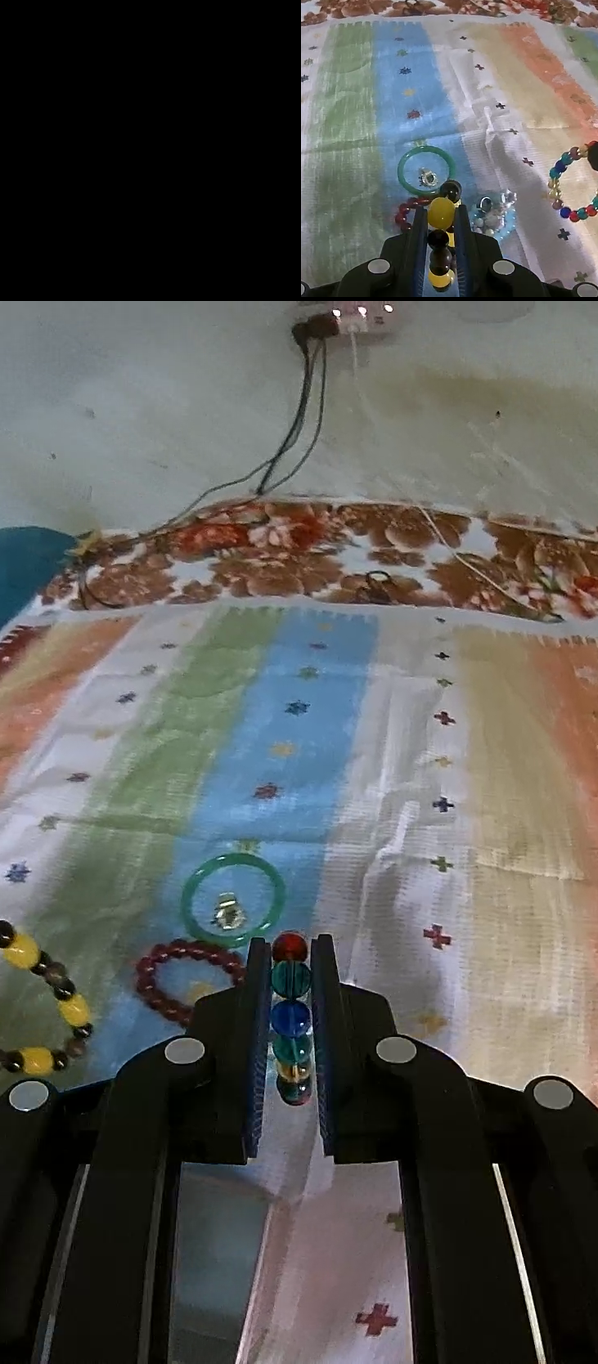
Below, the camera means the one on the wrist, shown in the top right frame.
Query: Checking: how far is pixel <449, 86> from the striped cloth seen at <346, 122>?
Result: About 18.6 centimeters.
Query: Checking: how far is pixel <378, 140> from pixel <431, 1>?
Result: About 51.8 centimeters.
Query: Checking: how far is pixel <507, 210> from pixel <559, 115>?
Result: About 22.5 centimeters.
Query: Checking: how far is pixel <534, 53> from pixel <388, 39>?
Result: About 33.8 centimeters.
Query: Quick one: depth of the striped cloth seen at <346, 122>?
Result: About 38.8 centimeters.
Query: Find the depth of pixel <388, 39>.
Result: About 54.9 centimeters.
